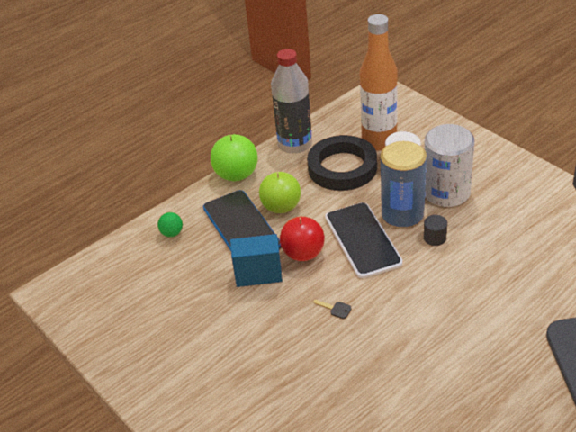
From the camera, how far is the spot at pixel (469, 174)? Use meters. Number only.
=> 1.33
Could you check if the phone at (364, 240) is closer to the camera than 0.6 metres?
=> Nope.
Work out how far the bottle at (378, 86) is from the spot at pixel (551, 190). Use meters. Number only.
=> 0.31
